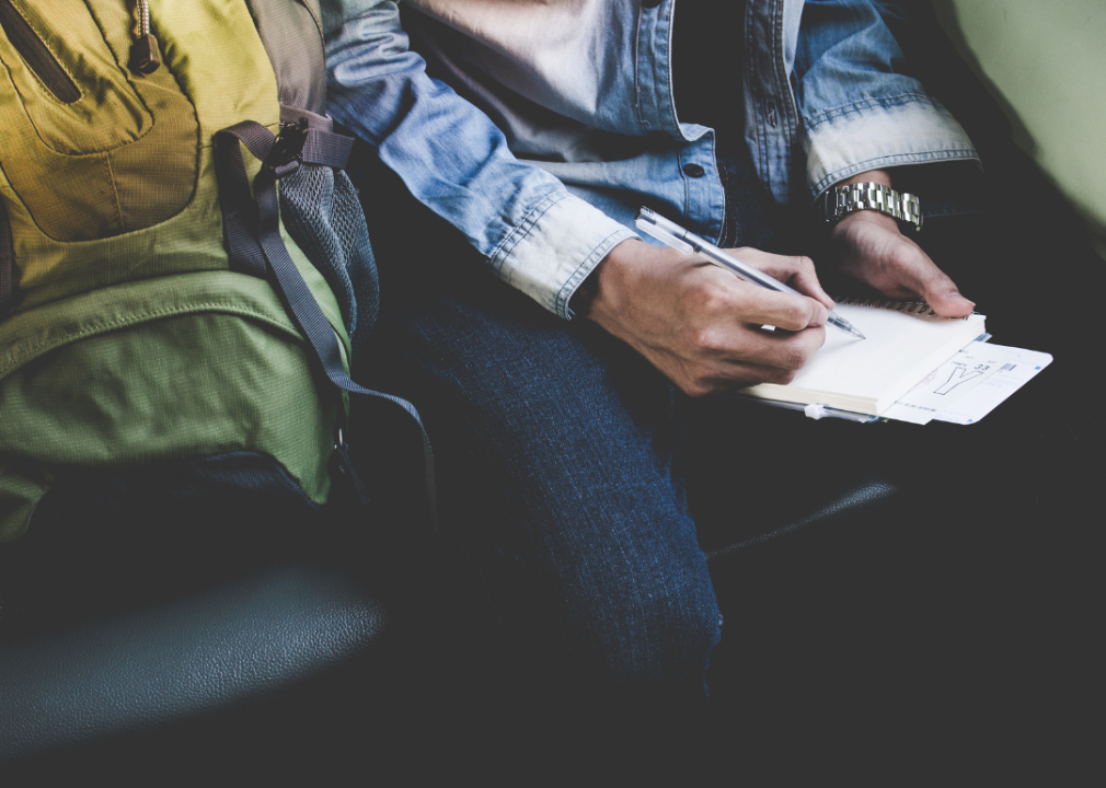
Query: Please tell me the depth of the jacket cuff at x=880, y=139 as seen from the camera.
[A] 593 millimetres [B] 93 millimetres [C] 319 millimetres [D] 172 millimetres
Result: A
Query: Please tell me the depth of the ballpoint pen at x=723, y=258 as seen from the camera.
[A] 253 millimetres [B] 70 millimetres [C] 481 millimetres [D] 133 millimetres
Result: C
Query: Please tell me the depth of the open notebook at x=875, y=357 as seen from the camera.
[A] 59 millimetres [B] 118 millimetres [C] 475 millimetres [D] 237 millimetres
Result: C
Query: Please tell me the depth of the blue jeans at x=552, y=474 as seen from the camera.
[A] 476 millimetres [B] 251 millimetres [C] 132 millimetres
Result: A
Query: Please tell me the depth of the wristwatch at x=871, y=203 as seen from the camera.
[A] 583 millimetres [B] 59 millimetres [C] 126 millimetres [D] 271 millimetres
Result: A
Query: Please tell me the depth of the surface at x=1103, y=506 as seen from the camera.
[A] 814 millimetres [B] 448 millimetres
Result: B
